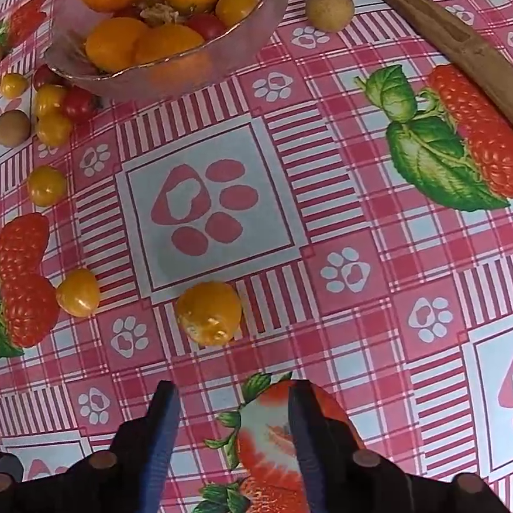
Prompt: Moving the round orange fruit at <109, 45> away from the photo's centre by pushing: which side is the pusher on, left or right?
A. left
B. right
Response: B

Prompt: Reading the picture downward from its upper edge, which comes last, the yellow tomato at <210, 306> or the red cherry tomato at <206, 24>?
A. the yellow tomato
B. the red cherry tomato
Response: A

